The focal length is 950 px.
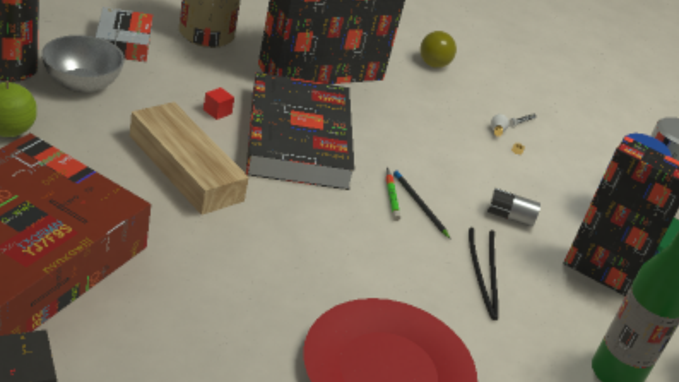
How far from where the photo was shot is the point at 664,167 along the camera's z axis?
3.406ft

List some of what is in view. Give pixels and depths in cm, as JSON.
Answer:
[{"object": "bowl", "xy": [82, 62], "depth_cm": 126.4}, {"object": "ball", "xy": [438, 48], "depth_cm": 143.2}, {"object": "box", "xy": [127, 31], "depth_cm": 131.1}]

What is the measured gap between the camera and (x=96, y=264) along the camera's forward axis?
954 mm

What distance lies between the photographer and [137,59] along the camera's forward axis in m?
1.309

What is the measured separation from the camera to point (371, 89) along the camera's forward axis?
1.381 m

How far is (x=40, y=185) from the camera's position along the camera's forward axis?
97.8 cm

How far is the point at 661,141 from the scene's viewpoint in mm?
1220
